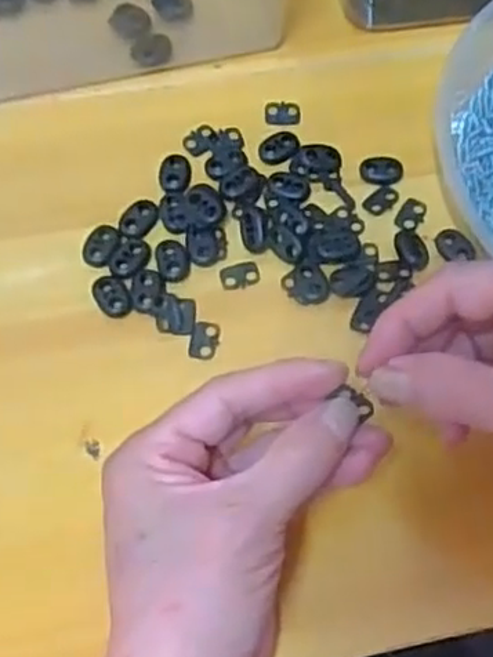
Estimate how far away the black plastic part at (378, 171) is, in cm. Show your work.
Endpoints: (359, 171), (403, 171)
Real size ≈ 2.2 cm
Size in the image = 403 - 359 = 44 px
Focal length ≈ 840 px
Depth = focal length × real size / size in the image = 840 × 2.2 / 44 = 42.0 cm
